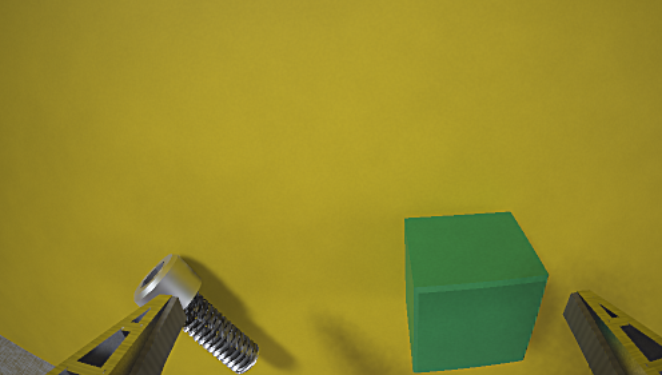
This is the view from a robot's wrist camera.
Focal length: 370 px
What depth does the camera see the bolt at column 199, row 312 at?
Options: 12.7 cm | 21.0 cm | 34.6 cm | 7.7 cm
12.7 cm
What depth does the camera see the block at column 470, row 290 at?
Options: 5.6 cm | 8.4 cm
8.4 cm
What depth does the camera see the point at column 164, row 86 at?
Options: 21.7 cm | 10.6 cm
10.6 cm
